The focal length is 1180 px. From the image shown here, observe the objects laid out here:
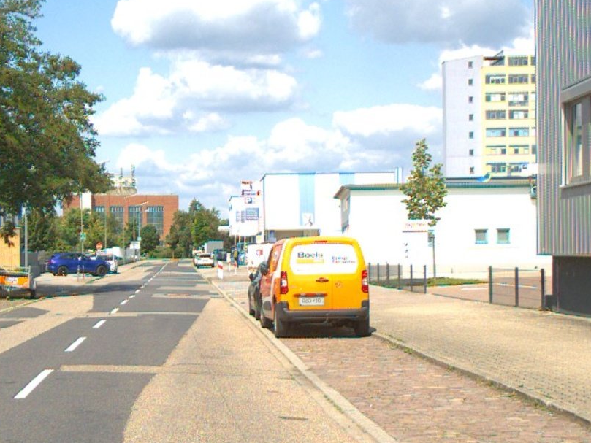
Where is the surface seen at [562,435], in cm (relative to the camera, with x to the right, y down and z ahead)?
(234, 181, 1072)

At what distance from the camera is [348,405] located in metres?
13.1

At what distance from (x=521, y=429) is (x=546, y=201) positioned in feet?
47.8

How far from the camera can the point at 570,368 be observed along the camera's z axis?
14790 mm

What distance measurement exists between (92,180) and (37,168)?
10.9 ft

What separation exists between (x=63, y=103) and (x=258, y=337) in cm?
2705

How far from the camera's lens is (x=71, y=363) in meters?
16.6

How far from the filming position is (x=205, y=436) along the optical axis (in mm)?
10608

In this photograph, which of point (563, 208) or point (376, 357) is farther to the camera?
point (563, 208)

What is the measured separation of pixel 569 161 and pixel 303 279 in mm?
5846

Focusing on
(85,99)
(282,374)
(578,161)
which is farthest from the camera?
(85,99)

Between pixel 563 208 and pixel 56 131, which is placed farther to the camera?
pixel 56 131

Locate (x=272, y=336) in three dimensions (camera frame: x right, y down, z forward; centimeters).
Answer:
(-44, 211, 2269)

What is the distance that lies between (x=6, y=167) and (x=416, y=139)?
16408 mm

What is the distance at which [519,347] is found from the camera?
1773 cm

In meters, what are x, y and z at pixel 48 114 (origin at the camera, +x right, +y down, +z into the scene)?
(-9.90, -4.09, 46.75)

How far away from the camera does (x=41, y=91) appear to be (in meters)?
46.0

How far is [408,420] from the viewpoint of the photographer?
11.9m

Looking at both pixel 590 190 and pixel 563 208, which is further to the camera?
pixel 563 208

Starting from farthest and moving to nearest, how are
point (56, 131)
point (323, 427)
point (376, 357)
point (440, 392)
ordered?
point (56, 131), point (376, 357), point (440, 392), point (323, 427)

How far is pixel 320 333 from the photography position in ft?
76.1

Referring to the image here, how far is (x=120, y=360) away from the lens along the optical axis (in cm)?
1735

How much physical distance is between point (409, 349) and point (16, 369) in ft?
21.0
